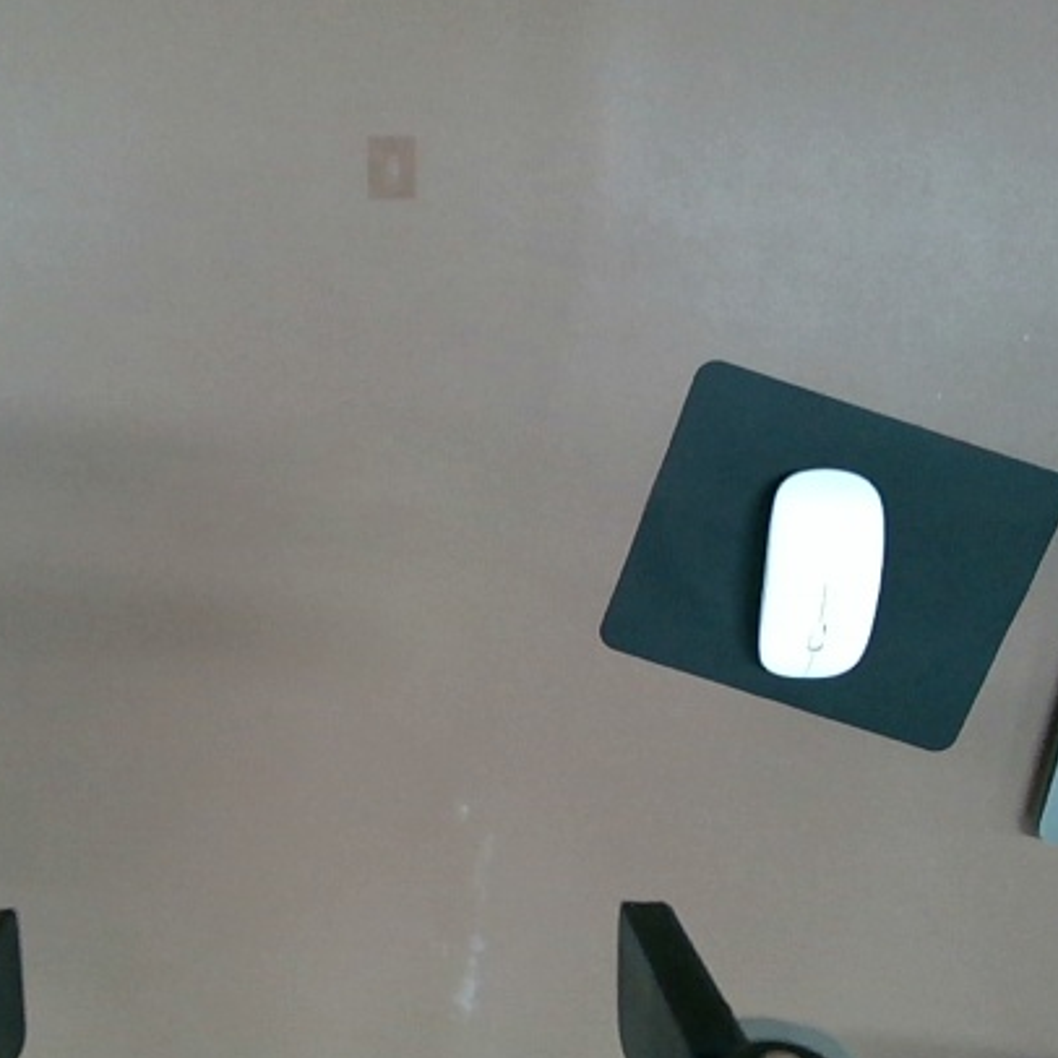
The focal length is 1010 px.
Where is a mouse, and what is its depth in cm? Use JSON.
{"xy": [824, 571], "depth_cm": 51.0}
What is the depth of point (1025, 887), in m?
0.566
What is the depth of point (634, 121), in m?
0.494
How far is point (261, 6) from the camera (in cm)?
49.2
